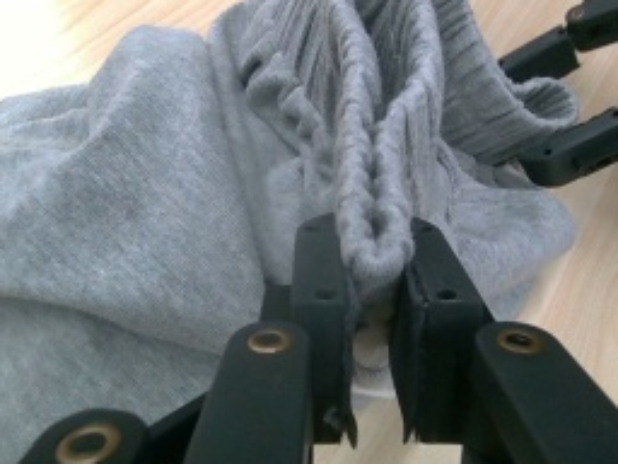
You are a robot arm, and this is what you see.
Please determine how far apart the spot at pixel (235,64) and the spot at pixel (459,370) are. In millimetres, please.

121 mm or so.

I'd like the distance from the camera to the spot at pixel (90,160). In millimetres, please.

The spot at pixel (90,160) sits about 125 mm away.

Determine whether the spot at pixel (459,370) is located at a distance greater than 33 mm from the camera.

yes

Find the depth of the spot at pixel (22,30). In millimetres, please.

253 mm.

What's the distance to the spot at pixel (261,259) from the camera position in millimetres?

Approximately 149 mm.

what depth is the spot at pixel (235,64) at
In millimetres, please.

163 mm, roughly.

